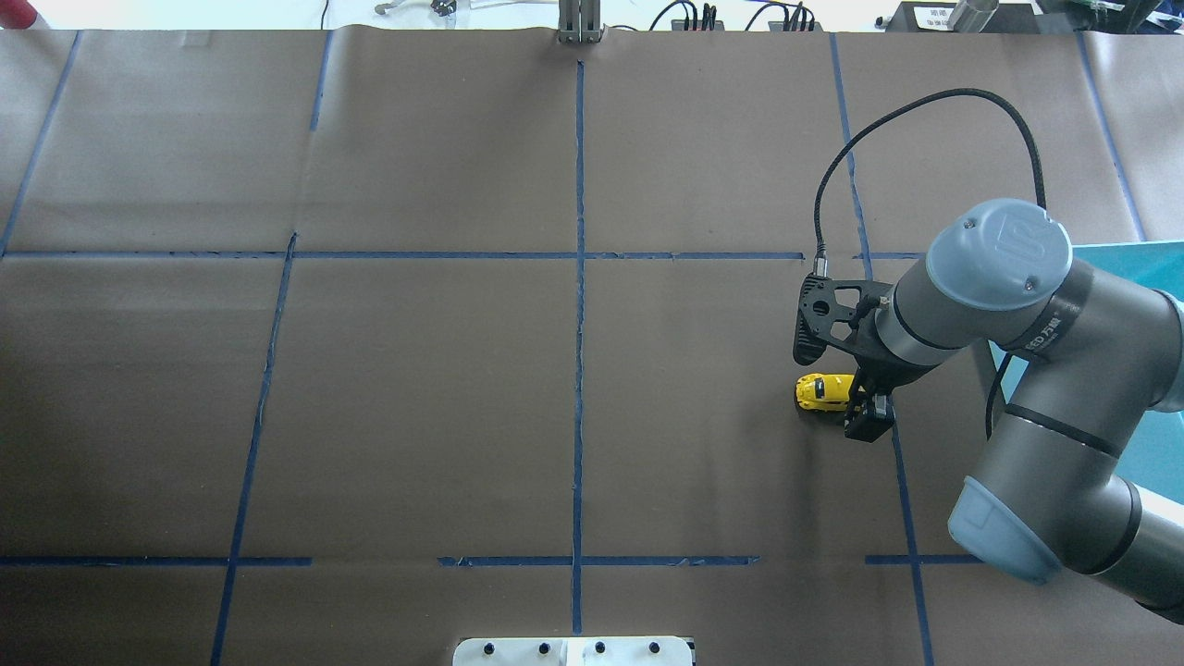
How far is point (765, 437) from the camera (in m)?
0.814
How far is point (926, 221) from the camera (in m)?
0.924
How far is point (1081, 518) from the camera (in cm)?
43.4
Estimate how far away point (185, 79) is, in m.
0.995
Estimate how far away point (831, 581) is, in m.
0.756
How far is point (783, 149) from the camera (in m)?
0.972
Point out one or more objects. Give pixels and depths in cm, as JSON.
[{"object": "grey aluminium frame post", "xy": [579, 21], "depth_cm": 99.1}, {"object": "red fire extinguisher", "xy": [14, 14], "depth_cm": 114.2}, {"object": "silver metal cylinder", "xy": [967, 16], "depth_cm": 107.9}]
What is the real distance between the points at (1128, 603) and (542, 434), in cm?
71.1
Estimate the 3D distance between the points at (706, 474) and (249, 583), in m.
0.546
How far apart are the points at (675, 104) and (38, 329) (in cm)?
93.3
